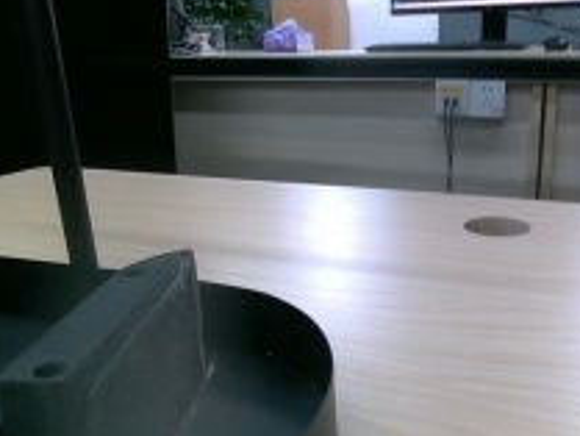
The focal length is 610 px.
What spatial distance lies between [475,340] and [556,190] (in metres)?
1.231

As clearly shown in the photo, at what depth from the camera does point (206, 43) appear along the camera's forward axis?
2.033m

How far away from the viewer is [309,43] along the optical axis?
2130 mm

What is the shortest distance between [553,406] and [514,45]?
141.2cm

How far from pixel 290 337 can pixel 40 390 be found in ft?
0.619

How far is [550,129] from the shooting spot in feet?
4.387

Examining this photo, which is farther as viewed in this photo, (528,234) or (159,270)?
(528,234)

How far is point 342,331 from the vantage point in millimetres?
293

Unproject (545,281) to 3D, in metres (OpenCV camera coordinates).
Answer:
(0.147, 0.037, 0.329)

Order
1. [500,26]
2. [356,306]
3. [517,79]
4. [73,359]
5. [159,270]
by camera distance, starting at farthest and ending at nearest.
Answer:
[500,26]
[517,79]
[356,306]
[159,270]
[73,359]

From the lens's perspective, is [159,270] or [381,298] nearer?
[159,270]

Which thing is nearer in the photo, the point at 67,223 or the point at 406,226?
the point at 67,223

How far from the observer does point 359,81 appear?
155.2cm

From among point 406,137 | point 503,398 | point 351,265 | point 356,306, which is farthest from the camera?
point 406,137

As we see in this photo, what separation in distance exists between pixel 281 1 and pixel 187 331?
238.1 cm

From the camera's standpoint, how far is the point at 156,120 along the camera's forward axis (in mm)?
1532

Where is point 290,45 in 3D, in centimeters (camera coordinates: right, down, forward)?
(0.8, -54.1, 194.8)

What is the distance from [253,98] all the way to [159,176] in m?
1.090

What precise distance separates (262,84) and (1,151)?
2.393 feet

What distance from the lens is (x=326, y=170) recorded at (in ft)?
5.500

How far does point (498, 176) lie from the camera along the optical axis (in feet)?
4.713

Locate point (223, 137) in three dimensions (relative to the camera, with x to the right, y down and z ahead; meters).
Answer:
(-0.184, -0.232, 1.815)

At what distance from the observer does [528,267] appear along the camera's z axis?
1.152 feet
